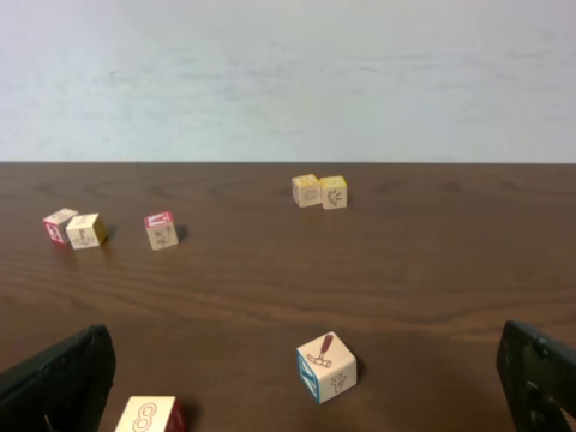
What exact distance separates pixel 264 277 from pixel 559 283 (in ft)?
0.88

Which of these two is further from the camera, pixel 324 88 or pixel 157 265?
pixel 324 88

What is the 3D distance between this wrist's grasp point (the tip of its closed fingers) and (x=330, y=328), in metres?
0.23

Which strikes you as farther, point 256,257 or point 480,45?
point 480,45

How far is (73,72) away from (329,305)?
0.55 meters

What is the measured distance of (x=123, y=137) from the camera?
2.129ft

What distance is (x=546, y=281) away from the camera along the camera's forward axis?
0.34 metres

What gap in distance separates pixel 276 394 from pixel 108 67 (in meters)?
0.54

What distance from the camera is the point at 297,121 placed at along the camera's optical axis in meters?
0.57

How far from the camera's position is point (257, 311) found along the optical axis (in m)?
0.34

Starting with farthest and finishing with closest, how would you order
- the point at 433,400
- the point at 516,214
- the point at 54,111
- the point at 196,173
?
1. the point at 54,111
2. the point at 196,173
3. the point at 516,214
4. the point at 433,400

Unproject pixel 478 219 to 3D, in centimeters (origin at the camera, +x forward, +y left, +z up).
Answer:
(43.8, -21.8, -0.3)

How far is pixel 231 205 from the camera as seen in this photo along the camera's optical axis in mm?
513

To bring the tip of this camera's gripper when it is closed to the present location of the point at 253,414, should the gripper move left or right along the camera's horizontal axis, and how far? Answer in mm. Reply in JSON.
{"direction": "left", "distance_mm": 25}

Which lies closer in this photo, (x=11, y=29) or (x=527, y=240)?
(x=527, y=240)

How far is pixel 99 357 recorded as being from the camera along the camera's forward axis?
0.299 feet

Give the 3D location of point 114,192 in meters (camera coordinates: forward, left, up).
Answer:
(0.574, 0.253, 0.034)

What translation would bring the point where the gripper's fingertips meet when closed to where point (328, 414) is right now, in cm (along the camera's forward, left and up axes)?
(16.1, -2.4, -9.7)

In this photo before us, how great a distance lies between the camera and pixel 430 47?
19.05 inches

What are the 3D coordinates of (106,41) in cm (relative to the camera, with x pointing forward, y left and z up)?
(57.1, 26.6, 25.6)

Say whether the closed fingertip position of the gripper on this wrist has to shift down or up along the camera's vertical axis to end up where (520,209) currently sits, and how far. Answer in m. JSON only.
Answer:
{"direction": "up", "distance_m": 0.042}

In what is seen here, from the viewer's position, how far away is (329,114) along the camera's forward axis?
0.56 meters

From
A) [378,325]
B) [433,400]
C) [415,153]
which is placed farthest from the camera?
[415,153]

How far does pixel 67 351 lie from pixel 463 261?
370 mm

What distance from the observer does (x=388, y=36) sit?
487 mm

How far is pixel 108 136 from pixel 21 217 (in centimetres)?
19.3

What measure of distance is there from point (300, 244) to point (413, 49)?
0.29 meters
